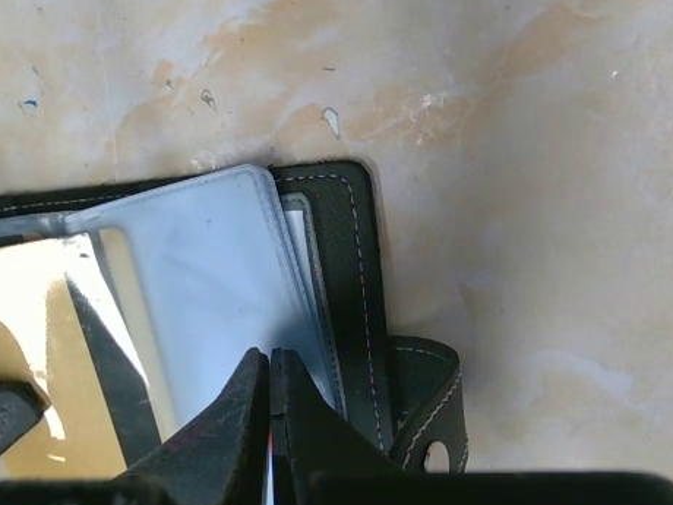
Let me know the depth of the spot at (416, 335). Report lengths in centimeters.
14.5 cm.
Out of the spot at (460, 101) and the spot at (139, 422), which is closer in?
The spot at (460, 101).
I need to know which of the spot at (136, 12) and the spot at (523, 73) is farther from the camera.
The spot at (136, 12).
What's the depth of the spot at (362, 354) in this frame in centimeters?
14.4 cm.
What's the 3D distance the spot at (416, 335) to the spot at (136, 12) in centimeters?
9.8 cm.
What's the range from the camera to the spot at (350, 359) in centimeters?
14.4 cm.
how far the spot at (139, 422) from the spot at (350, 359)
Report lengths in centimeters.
6.6 cm.
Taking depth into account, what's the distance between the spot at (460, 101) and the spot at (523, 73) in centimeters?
1.2 cm.
